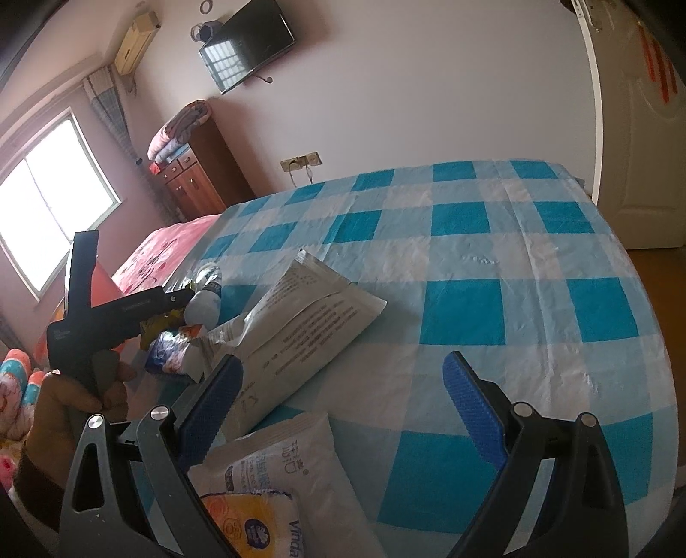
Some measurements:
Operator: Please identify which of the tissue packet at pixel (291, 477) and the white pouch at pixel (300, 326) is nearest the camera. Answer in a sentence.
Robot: Between the tissue packet at pixel (291, 477) and the white pouch at pixel (300, 326), the one more in the foreground is the tissue packet.
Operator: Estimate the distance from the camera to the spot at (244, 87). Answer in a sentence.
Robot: The estimated depth of the spot at (244, 87) from the camera is 129.8 cm.
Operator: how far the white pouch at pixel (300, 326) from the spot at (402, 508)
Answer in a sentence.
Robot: A string stretched from the white pouch at pixel (300, 326) to the spot at (402, 508) would measure 13.0 cm.
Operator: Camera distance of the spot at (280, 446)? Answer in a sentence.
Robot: In this image, the depth of the spot at (280, 446) is roughly 12.8 cm.
